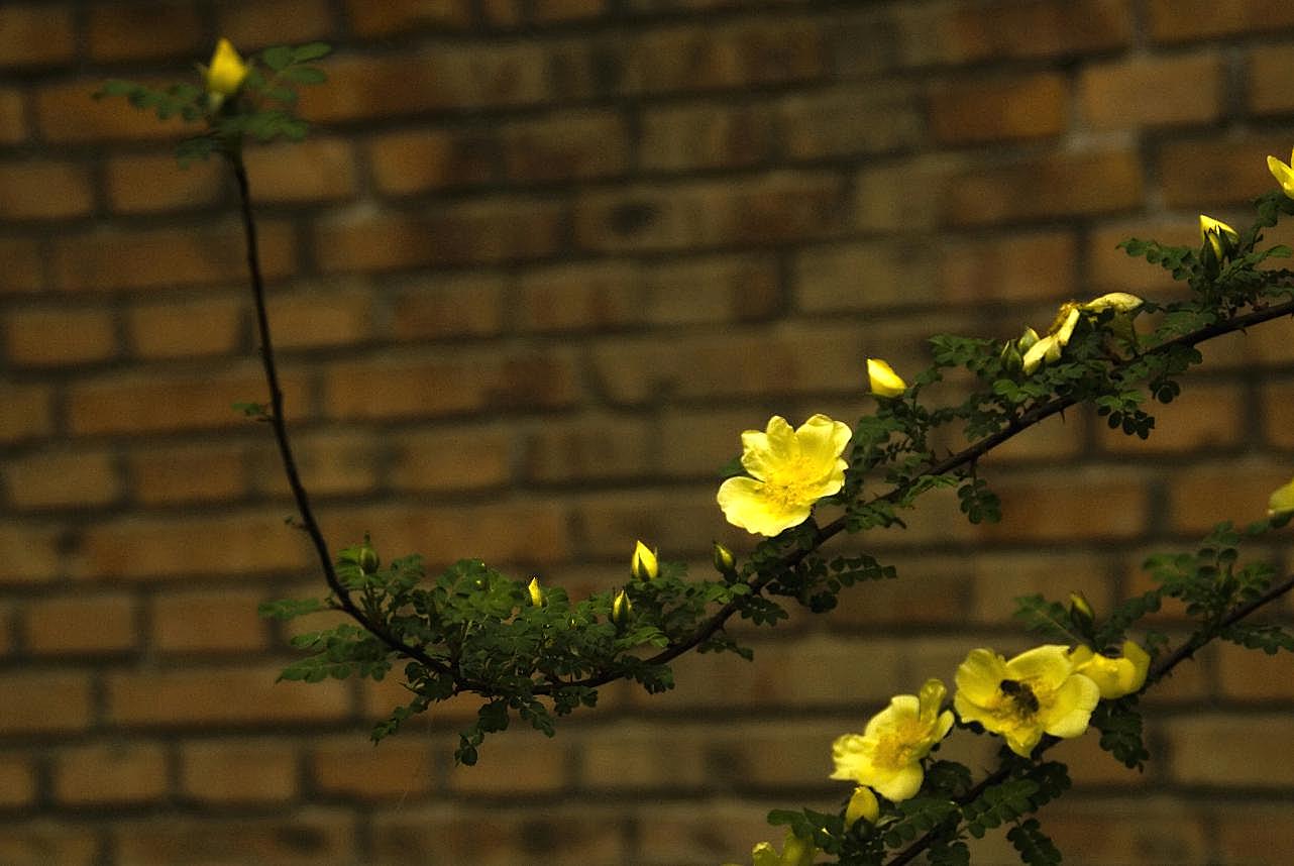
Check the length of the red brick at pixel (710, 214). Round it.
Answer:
I'd guess 23 centimeters.
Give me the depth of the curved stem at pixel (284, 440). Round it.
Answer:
I'd say 98 centimeters.
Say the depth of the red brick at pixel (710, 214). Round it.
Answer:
That's 204 centimeters.
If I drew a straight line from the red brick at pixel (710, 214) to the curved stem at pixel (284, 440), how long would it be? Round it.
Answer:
I get 110 centimeters.
